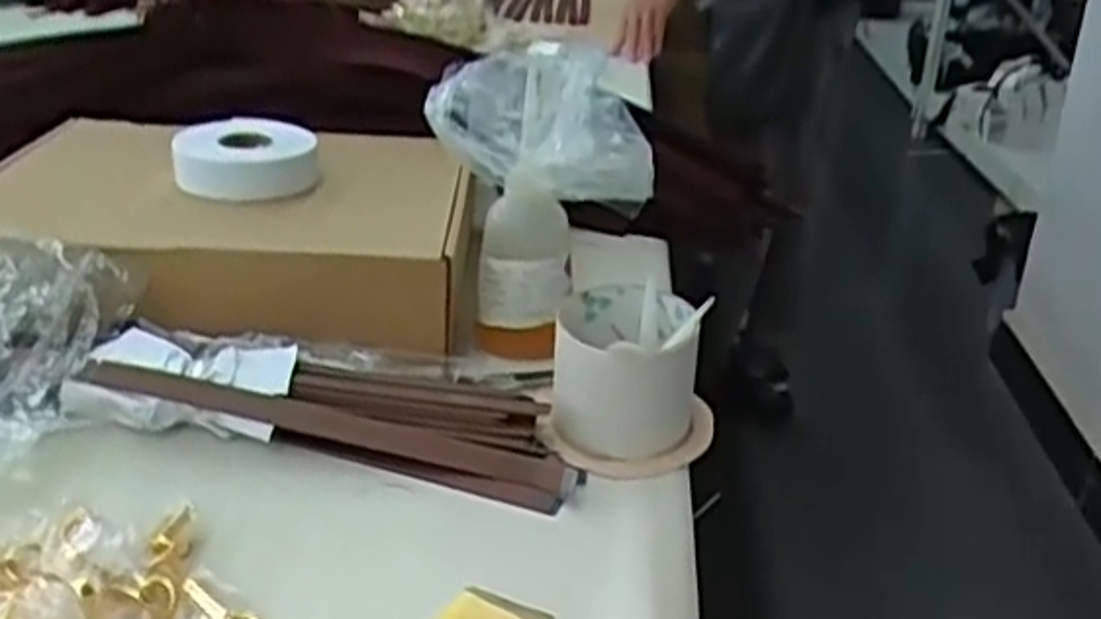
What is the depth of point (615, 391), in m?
0.59
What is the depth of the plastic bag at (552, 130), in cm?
66.3
